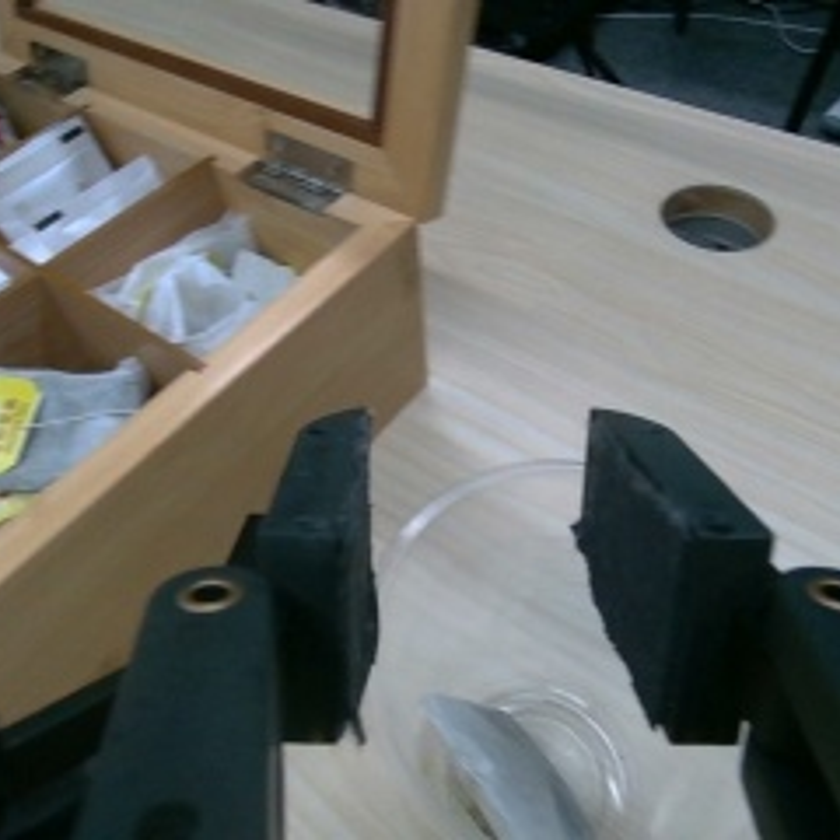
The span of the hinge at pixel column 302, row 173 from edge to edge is 2 centimeters.
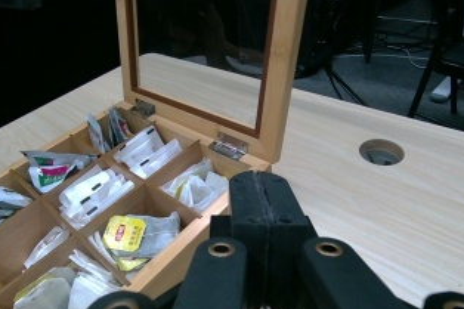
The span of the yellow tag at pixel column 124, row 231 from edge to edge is 3 centimeters.
